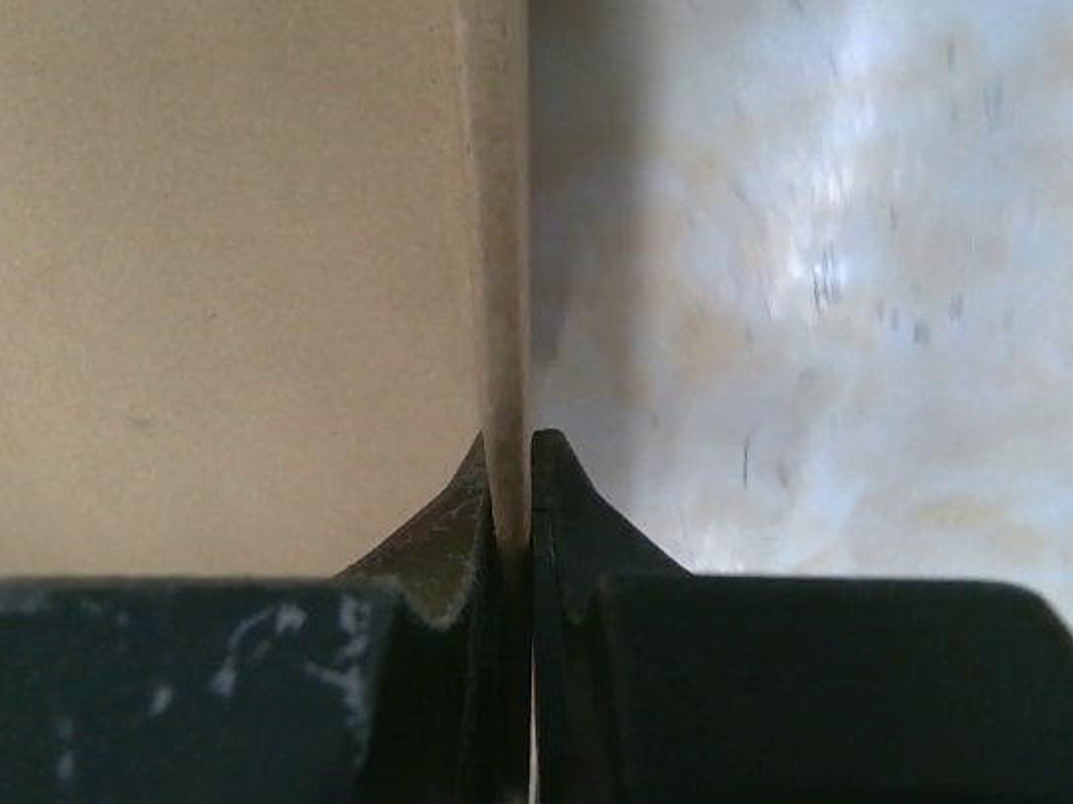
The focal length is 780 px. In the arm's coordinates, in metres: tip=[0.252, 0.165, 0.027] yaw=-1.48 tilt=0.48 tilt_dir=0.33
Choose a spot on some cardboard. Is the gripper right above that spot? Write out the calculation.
Cardboard: pixel (188, 303)
Spot straight below the gripper: (529, 415)
Offset right in the image: about -0.068 m
Offset up in the image: about 0.024 m
Image right, in the arm's axes = (cos(yaw), sin(yaw)) = (cos(-1.48), sin(-1.48)) = (0.091, -0.996)
Image up, in the arm's axes = (-sin(yaw), cos(yaw)) = (0.996, 0.091)
Move = offset right * image right + offset up * image up = -0.068 * (0.091, -0.996) + 0.024 * (0.996, 0.091) = (0.018, 0.070) m
Goal = tip + move = (0.252, 0.165) + (0.018, 0.070) = (0.270, 0.235) m
Distance to move = sqrt(0.018^2 + 0.070^2) = 0.072 m
Lined up (within 0.02 m)? 0.072 >= 0.02, so no
